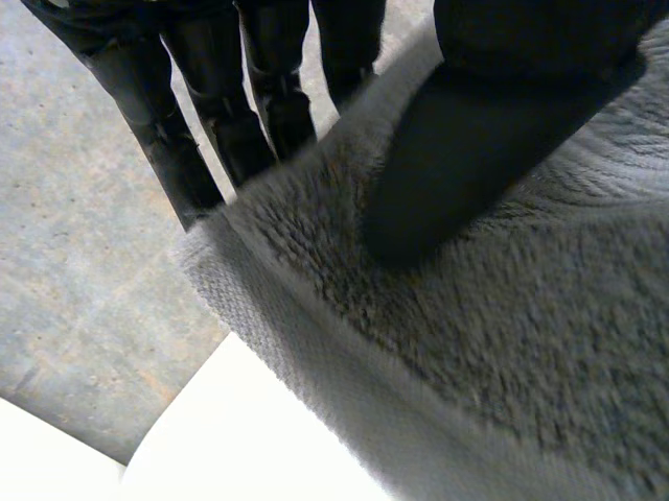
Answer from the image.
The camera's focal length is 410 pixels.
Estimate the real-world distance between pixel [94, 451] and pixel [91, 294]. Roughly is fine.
7 inches
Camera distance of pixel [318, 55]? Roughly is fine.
19 inches
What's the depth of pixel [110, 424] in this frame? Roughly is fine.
18 inches
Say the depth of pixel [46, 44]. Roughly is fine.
16 inches
